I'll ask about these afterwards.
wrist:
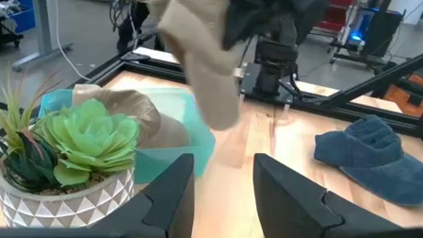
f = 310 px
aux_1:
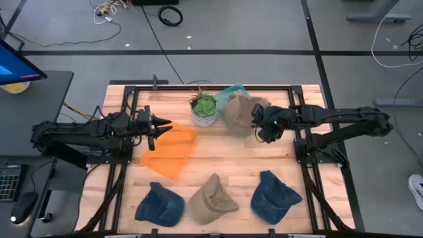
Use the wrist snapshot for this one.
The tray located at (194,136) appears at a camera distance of 0.473 m.
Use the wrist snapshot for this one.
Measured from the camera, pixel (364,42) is 3.616 m away.
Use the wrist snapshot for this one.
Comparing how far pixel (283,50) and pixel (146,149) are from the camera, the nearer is pixel (146,149).
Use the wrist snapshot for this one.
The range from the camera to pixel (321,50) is 3.972 m.
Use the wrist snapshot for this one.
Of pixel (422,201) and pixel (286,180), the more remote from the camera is pixel (422,201).
